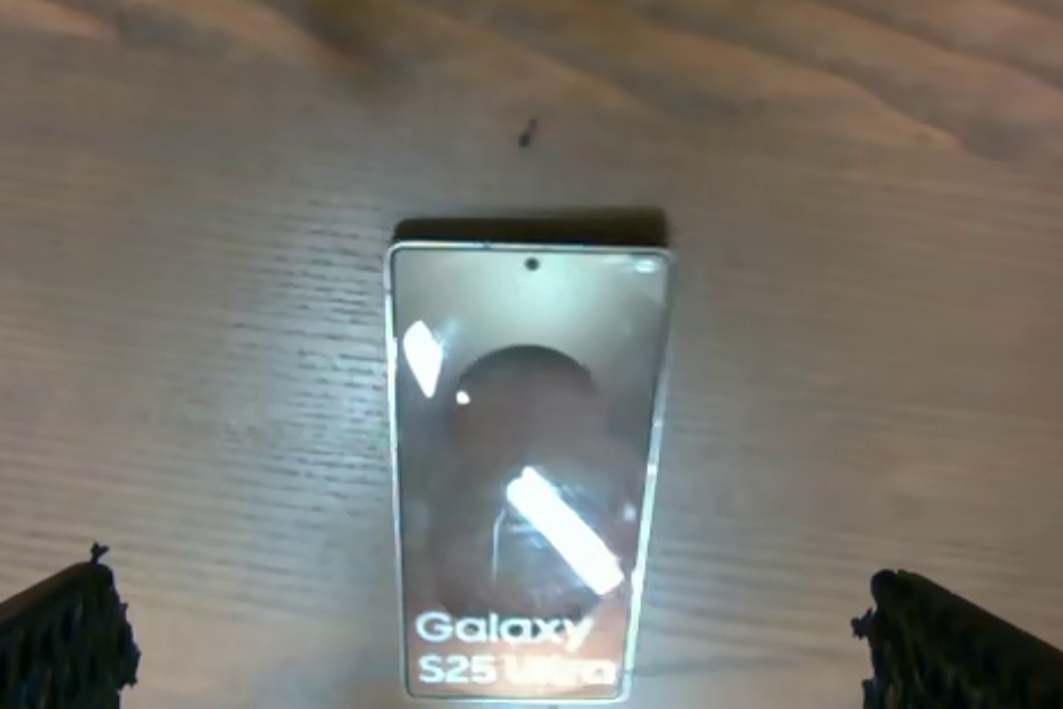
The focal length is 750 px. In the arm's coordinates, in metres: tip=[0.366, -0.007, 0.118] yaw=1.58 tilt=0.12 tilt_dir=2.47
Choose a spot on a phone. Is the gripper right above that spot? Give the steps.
Phone: at (526, 324)
Spot straight below the gripper: (481, 318)
Offset right in the picture ≈ 0.012 m
Offset up in the picture ≈ -0.001 m
Picture right, in the arm's axes = (cos(yaw), sin(yaw)) = (cos(1.58), sin(1.58)) = (-0.009, 1.000)
Picture up, in the arm's axes = (-sin(yaw), cos(yaw)) = (-1.000, -0.009)
Move = offset right × picture right + offset up × picture up = 0.012 × (-0.009, 1.000) + (-0.001) × (-1.000, -0.009) = (0.001, 0.012) m
Target = tip + move = (0.366, -0.007) + (0.001, 0.012) = (0.367, 0.005) m
Distance to move = √(0.001² + 0.012²) = 0.012 m
Lined up (within 0.02 m)? 0.012 < 0.02, so yes
